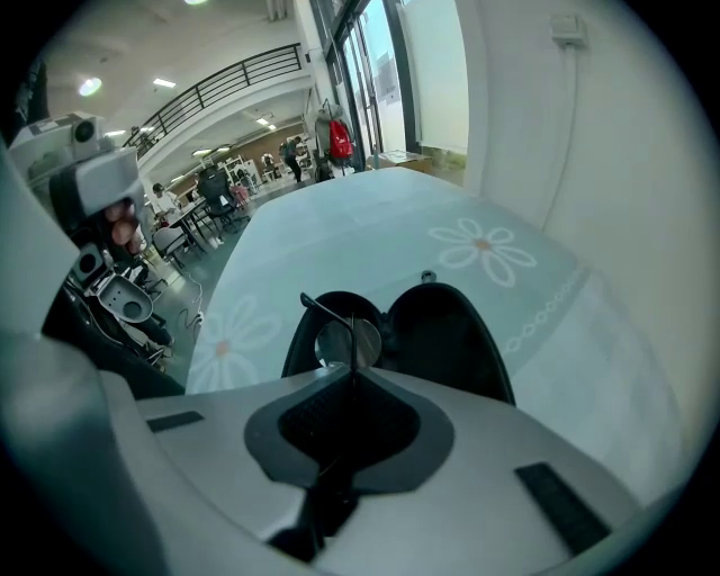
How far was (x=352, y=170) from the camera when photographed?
2699 mm

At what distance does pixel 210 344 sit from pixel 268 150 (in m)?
5.762

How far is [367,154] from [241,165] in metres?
4.055

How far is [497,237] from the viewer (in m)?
0.209

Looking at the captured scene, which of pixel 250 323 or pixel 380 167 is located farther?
pixel 380 167

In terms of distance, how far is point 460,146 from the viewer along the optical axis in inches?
34.99

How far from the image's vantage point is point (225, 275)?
0.934 feet

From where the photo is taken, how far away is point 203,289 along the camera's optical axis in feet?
5.345

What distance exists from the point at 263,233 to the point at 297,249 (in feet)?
0.540

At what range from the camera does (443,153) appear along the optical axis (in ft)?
3.651

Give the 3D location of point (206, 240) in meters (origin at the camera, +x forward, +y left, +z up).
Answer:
(2.552, 2.900, 0.837)

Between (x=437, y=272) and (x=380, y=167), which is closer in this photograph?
(x=437, y=272)

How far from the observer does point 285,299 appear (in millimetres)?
208

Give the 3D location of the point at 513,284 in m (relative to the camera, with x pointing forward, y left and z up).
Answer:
(0.152, -0.176, 0.000)

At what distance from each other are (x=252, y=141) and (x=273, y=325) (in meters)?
5.922

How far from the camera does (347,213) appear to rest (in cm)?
34.8

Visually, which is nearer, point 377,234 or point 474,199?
point 377,234
